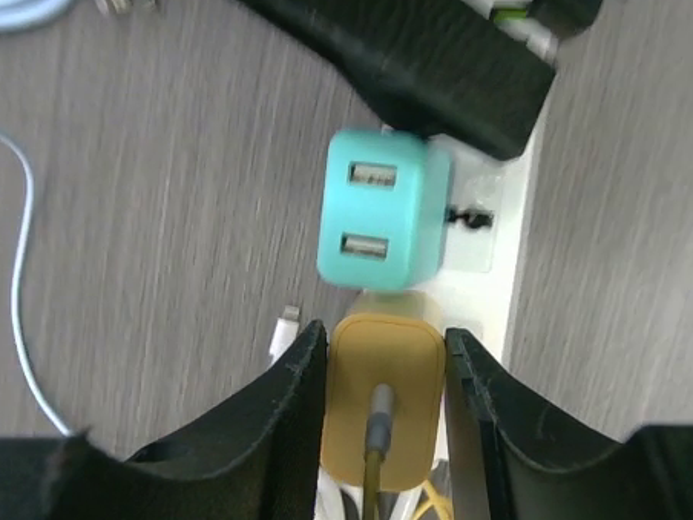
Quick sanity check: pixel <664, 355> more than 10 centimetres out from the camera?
yes

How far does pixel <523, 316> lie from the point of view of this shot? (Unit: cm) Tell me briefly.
It's 21.3 centimetres away.

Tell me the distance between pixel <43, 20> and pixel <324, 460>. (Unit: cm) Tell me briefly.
Best guess: 24.0 centimetres.

